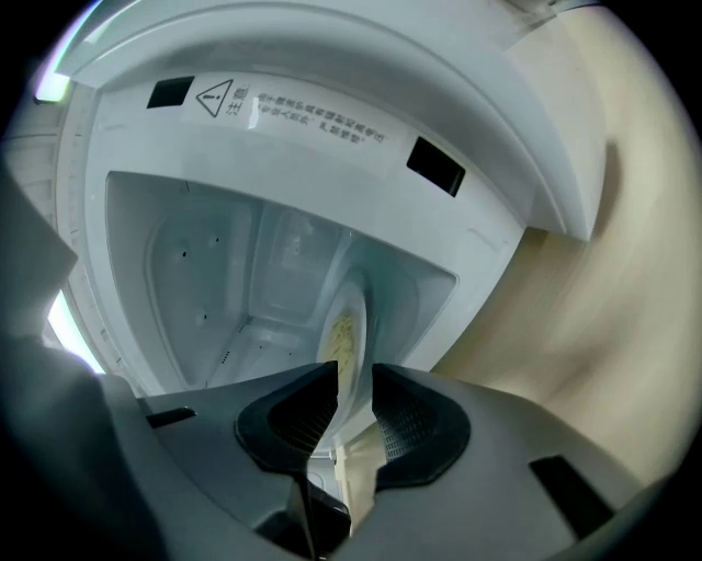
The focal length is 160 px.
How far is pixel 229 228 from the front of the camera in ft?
0.689

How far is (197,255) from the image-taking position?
0.555ft

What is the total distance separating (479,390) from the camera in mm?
59

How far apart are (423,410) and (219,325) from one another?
12.49 inches

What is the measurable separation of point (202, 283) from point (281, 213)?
167 mm

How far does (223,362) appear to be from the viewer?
0.737 feet

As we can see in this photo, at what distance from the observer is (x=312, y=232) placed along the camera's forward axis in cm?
28.7

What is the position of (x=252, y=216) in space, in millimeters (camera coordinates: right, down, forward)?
(-168, -109, 246)

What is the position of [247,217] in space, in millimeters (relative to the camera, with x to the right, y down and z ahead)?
(-172, -104, 237)

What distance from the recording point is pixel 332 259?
316 mm

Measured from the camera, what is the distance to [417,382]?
0.073 m

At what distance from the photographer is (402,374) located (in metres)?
0.086

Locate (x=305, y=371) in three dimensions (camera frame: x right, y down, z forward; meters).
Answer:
(-0.026, 0.050, 0.083)

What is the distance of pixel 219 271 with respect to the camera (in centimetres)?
21.9

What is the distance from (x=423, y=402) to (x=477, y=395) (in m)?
0.026

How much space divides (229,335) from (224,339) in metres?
0.017
